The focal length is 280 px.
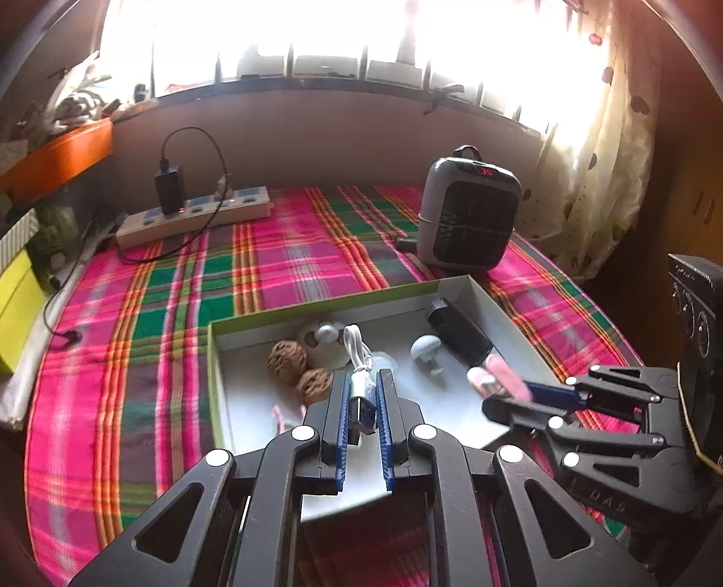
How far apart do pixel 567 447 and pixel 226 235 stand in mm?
405

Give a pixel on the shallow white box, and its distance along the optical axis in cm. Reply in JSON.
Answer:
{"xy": [217, 384], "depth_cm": 16.5}

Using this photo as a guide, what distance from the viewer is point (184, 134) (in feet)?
1.19

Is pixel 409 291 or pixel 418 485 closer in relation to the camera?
pixel 418 485

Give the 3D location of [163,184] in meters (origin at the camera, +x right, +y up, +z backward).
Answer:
(-0.282, 0.176, -0.295)

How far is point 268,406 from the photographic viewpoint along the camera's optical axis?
180 mm

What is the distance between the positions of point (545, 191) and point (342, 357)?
77.0 cm

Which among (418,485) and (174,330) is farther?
(174,330)

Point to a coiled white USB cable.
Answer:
(358, 357)

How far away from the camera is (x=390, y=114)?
45.3cm

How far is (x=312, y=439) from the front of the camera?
75 mm

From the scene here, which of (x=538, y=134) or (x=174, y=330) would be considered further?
(x=538, y=134)

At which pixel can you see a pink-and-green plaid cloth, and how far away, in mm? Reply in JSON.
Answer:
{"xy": [289, 253], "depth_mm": 318}

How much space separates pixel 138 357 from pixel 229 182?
1.027 feet

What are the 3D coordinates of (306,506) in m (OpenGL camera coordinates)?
(-0.033, -0.120, -0.134)

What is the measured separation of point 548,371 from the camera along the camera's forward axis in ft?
0.60

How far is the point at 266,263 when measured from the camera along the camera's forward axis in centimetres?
29.8

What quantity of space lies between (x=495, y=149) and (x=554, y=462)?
70.2cm

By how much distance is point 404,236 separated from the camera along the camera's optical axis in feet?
1.21

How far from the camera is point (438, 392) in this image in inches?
8.00
